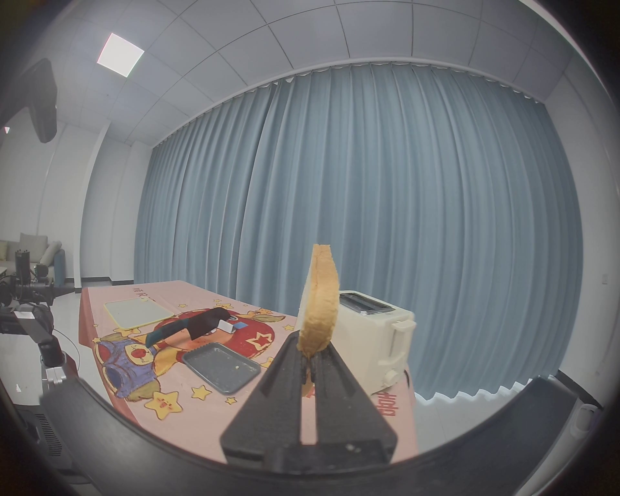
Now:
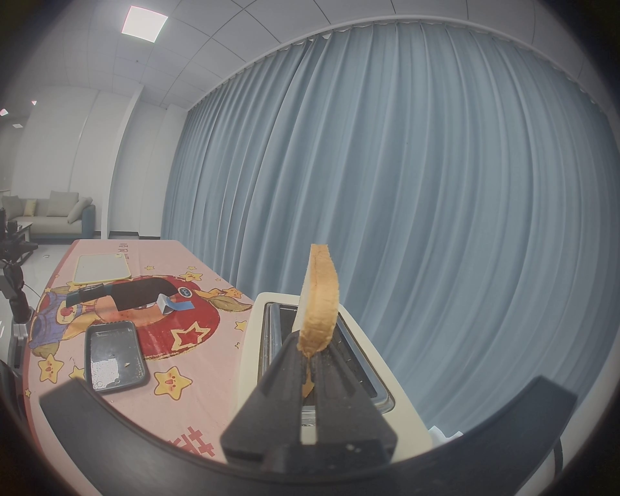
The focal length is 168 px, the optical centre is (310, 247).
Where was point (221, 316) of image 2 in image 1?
[270, 325]
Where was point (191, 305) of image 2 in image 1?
[244, 324]
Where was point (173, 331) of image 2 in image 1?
[249, 340]
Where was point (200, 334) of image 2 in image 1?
[267, 338]
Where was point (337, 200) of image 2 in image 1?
[318, 229]
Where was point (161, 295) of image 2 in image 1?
[221, 321]
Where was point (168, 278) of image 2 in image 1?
[207, 310]
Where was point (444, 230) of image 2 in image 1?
[401, 238]
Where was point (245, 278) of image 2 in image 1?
hidden
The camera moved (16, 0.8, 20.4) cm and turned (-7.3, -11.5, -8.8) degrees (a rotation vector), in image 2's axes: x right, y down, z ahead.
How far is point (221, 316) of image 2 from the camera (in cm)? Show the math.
Match in image 1: (270, 325)
Lens distortion: too large to triangulate
Depth ≈ 36.2 cm
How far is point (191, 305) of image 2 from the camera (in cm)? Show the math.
Match in image 1: (244, 324)
Lens distortion: too large to triangulate
Depth ≈ 35.7 cm
